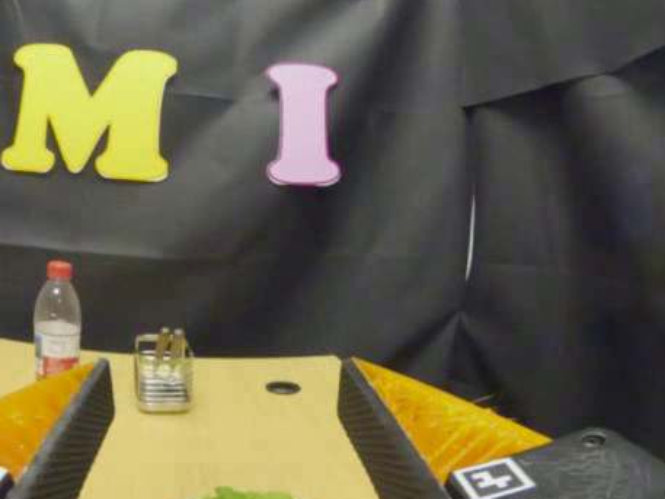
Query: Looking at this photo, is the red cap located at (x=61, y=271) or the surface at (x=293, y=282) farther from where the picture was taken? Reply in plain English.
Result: Looking at the red cap located at (x=61, y=271) and the surface at (x=293, y=282), the one further back is the surface at (x=293, y=282).
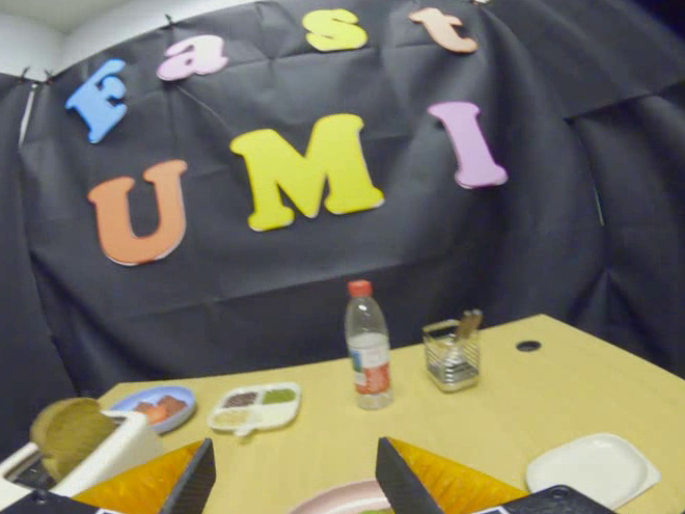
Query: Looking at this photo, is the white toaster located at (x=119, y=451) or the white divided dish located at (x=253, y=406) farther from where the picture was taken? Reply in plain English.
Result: Looking at the white toaster located at (x=119, y=451) and the white divided dish located at (x=253, y=406), the one further back is the white divided dish.
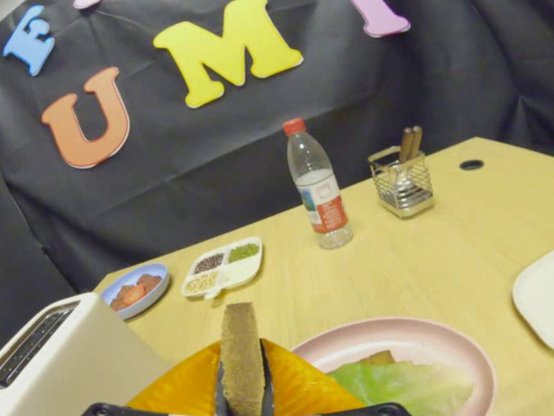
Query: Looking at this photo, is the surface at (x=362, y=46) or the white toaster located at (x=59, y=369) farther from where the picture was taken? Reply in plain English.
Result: Looking at the surface at (x=362, y=46) and the white toaster located at (x=59, y=369), the one further back is the surface at (x=362, y=46).
